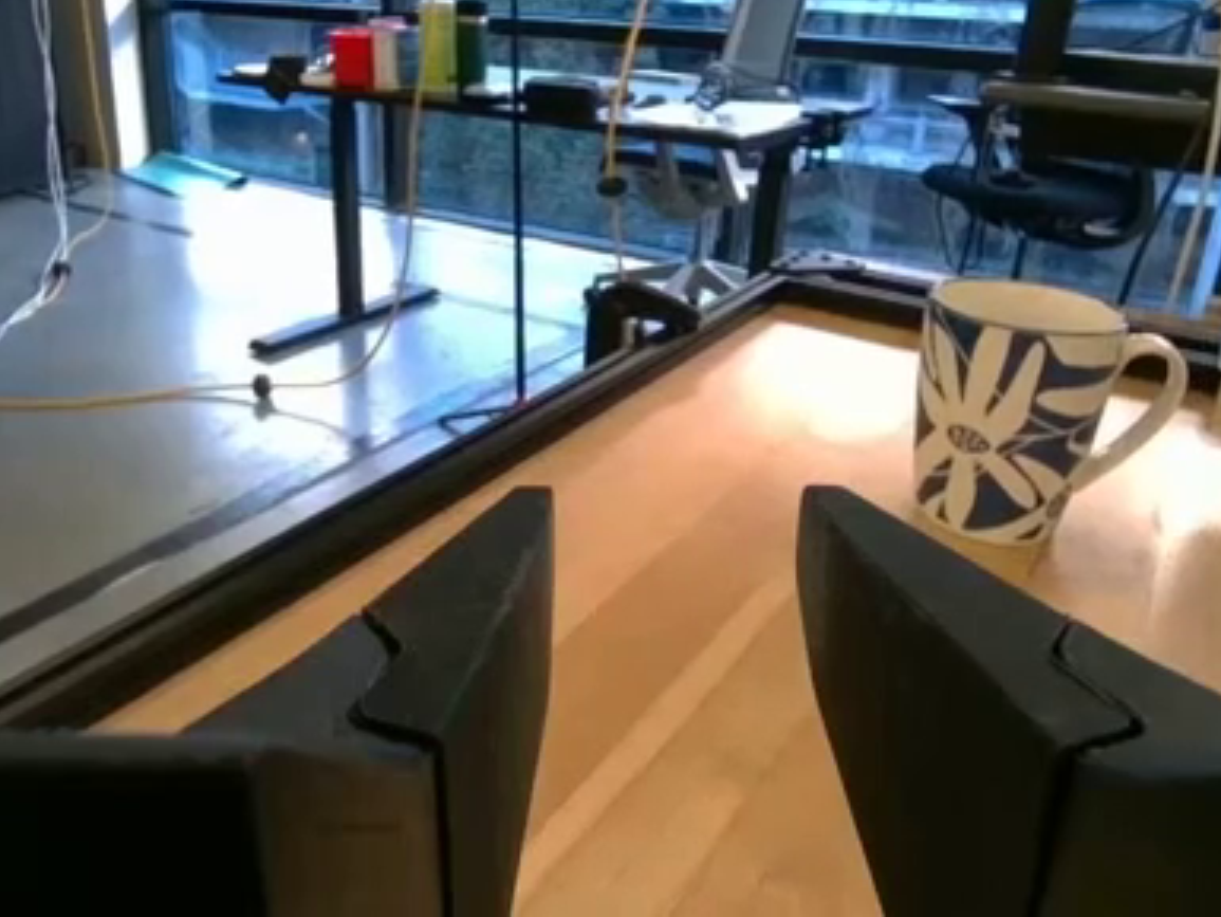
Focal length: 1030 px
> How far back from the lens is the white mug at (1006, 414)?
451 mm
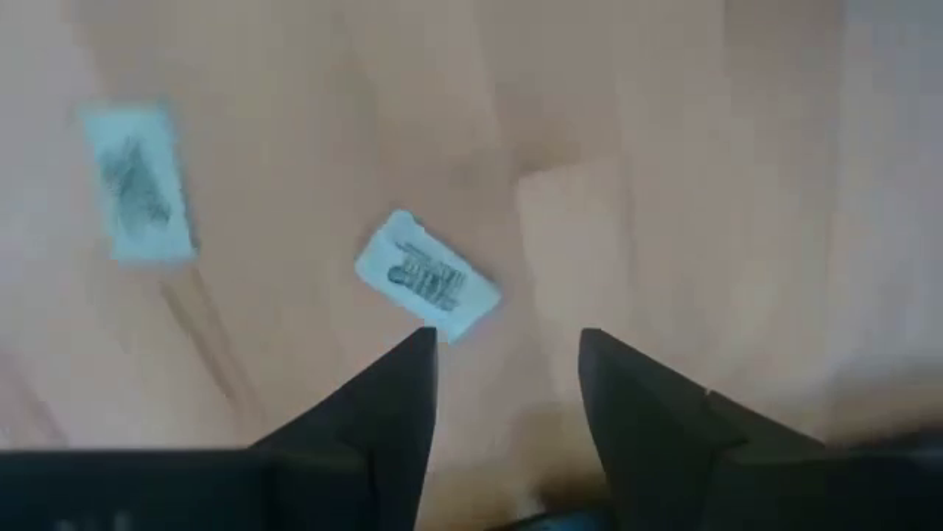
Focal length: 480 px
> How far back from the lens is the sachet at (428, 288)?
204 mm
